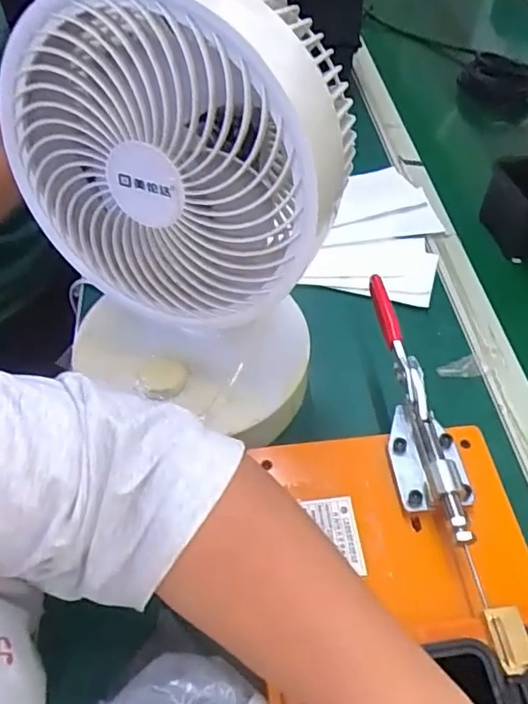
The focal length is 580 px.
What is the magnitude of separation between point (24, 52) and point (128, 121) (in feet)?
0.254

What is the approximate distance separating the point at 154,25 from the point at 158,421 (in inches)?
8.43

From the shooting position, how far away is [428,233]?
678mm

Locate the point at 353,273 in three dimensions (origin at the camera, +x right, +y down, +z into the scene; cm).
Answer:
(9.9, -8.7, 63.5)

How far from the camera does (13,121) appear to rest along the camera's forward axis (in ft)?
1.278

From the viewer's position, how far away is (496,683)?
299 mm

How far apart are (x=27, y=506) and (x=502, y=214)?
1.997 feet

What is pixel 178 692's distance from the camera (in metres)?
0.348

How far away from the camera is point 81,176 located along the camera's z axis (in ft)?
1.274

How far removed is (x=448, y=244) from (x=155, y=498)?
0.508 meters

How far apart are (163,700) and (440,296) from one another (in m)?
0.458

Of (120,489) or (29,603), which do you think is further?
(29,603)

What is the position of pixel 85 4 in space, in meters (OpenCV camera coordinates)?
(-0.097, -0.189, 0.315)

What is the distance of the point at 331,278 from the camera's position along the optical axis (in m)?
0.633

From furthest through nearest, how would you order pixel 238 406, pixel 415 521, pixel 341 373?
pixel 341 373
pixel 238 406
pixel 415 521

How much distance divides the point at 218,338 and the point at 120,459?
228mm

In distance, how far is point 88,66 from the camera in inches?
13.24

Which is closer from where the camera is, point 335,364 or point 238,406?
point 238,406

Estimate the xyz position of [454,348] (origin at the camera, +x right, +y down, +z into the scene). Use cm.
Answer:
(19.1, -0.3, 57.0)

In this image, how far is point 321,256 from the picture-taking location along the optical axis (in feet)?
2.120

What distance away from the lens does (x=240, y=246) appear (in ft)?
1.224

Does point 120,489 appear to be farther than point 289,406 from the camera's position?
No

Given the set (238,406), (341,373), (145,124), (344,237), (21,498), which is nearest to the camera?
(21,498)
